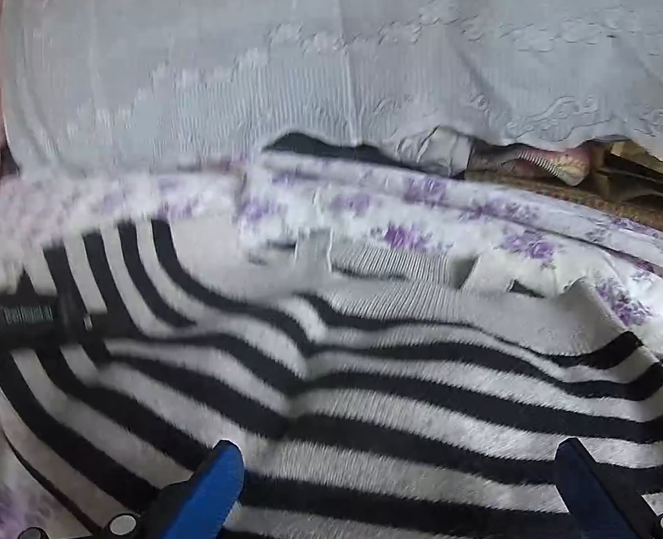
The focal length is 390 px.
Q1. In this picture, how far from the camera is the surface at <377, 289>?
A1. 0.257 m

Q2. In this picture, how far from the camera is the surface at <300, 236>?
A2. 0.329 m

Q3. In this picture, how far from the camera is the surface at <458, 243>?
A3. 0.287 m

Q4. In this picture, how far from the camera is the surface at <286, 291>?
A4. 0.258 m

Q5. In this picture, how far from the camera is the surface at <333, 20>?
A5. 0.463 m

Q6. In this picture, how far from the camera is the surface at <184, 53>?
A6. 0.536 m

Q7. Give me the range from the camera to the surface at <220, 49>.
A7. 0.523 m

